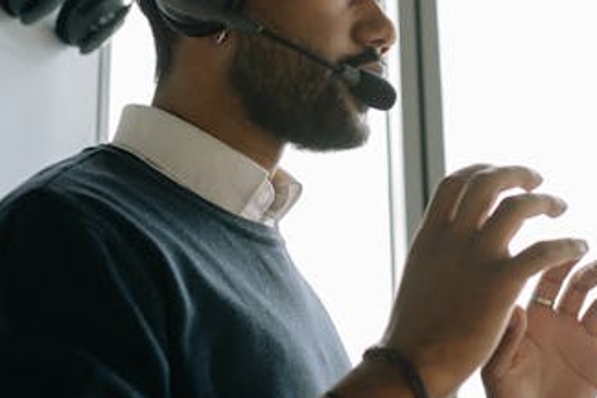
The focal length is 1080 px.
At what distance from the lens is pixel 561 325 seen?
104cm

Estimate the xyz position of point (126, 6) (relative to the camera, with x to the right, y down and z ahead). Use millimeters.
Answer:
(-216, -243, 1384)

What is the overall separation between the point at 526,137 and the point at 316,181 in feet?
1.00

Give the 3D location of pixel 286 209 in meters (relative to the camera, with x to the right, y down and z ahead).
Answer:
(-0.01, 0.01, 1.04)

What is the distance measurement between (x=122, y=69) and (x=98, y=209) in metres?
0.76

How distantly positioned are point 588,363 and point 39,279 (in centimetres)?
54

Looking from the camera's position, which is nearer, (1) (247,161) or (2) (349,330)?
(1) (247,161)

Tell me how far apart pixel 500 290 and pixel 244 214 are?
0.32 meters

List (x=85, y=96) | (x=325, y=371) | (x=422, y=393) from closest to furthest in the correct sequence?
(x=422, y=393) < (x=325, y=371) < (x=85, y=96)

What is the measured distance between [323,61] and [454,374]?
1.25 ft

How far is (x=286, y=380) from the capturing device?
2.77ft

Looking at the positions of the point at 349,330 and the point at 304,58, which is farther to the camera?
the point at 349,330

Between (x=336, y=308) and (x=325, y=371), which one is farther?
(x=336, y=308)

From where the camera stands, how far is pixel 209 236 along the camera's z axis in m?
0.91

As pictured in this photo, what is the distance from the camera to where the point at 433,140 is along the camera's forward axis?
144 centimetres

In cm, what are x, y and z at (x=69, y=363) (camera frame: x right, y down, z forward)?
(-14, 10, 69)

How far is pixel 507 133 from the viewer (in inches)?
59.2

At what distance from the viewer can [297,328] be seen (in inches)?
36.4

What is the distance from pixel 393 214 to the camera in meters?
1.50

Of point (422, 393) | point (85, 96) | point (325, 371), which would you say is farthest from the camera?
point (85, 96)

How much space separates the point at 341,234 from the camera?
1519mm

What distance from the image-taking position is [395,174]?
1.49 m

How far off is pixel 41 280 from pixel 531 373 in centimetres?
50
